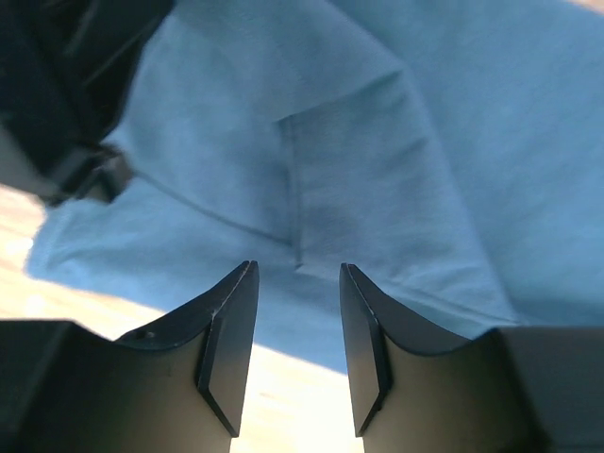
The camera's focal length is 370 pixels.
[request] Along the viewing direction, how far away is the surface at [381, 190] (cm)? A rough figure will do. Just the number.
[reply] 18
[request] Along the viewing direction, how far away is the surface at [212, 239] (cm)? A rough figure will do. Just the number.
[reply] 20
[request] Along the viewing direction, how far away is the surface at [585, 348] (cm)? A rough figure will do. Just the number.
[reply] 3
